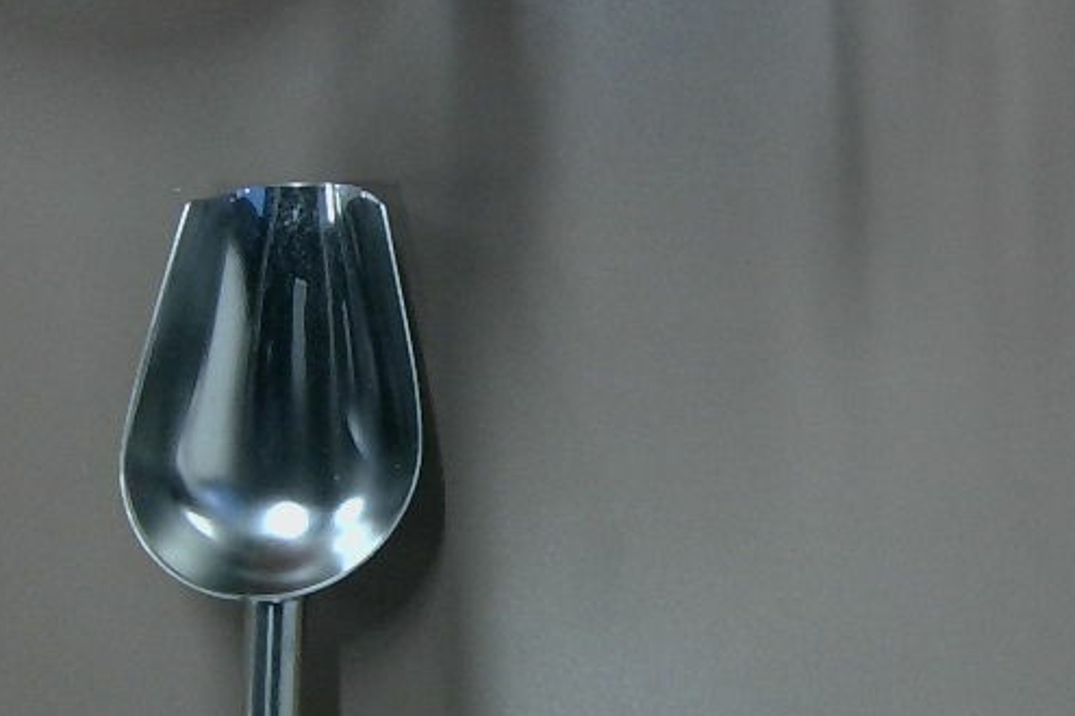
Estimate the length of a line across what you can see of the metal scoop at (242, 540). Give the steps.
Real span ≈ 7.2 cm
Edge pixels: (142, 540), (381, 540)
Apparent span = 381 - 142 = 239 px
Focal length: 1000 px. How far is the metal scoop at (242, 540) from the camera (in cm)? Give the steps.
Depth = focal length × real span / apparent span = 1000 × 7.2 / 239 = 30.1 cm
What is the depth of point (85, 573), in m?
0.356
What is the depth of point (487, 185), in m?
0.363
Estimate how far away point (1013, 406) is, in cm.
36.3
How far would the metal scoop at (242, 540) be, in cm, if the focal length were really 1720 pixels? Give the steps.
Depth = focal length × real span / apparent span = 1720 × 7.2 / 239 = 51.8 cm
